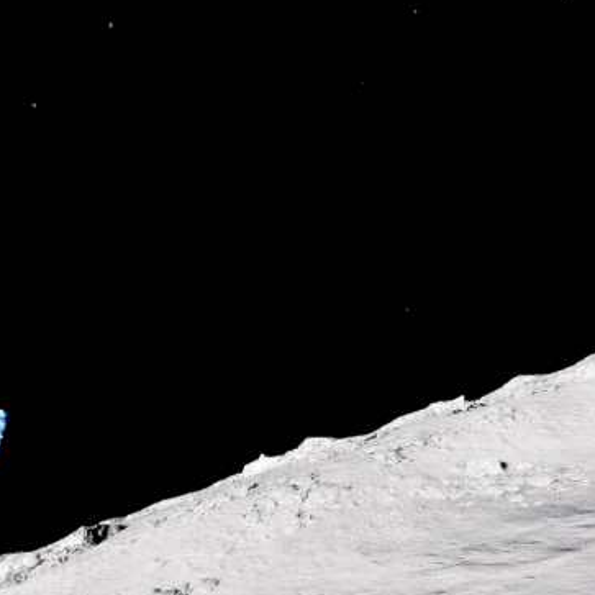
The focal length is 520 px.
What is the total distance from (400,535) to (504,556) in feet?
26.5

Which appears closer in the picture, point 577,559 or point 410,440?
point 577,559

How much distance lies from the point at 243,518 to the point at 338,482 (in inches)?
288

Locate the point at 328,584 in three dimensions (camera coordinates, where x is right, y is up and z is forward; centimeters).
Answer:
(167, -1404, 2489)

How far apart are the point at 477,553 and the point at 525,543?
2.24 m

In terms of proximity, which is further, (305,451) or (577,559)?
(305,451)

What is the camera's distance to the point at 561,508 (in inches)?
1027

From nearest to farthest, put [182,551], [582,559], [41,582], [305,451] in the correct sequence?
1. [582,559]
2. [182,551]
3. [41,582]
4. [305,451]

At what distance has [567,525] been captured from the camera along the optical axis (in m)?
23.1

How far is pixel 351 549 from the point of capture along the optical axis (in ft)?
92.9

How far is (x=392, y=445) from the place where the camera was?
149 ft

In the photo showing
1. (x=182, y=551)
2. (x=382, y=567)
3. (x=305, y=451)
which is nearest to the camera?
(x=382, y=567)

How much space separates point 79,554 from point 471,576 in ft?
117

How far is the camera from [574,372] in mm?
59238

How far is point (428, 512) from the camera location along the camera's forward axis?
100 feet

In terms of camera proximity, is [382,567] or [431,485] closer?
[382,567]

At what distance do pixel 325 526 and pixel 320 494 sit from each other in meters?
4.66

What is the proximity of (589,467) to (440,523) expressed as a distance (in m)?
11.9

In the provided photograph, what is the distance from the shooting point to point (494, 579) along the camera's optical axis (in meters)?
18.9

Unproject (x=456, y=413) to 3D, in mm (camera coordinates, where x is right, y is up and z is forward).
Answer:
(17015, -12520, 52780)

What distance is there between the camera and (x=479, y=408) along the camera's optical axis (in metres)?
51.8

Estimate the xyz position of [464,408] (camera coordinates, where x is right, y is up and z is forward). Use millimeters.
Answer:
(17597, -11816, 51863)

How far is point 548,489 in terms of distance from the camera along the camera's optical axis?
29961 mm
